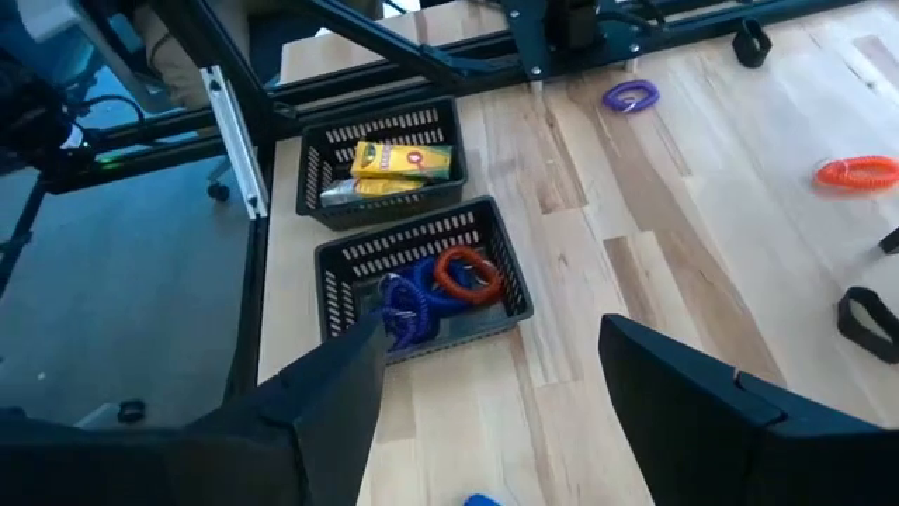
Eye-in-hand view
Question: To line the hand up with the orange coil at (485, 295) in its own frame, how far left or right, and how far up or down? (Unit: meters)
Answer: right by 0.01 meters; down by 0.11 meters

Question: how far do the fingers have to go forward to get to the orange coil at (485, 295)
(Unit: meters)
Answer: 0.25 meters

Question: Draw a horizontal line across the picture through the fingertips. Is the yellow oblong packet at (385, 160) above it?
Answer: yes

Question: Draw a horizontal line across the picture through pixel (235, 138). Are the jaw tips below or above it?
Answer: below

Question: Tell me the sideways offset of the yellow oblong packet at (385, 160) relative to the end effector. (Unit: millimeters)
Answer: left by 83 millimeters

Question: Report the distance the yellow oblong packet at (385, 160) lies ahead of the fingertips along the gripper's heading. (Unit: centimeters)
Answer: 35 centimeters

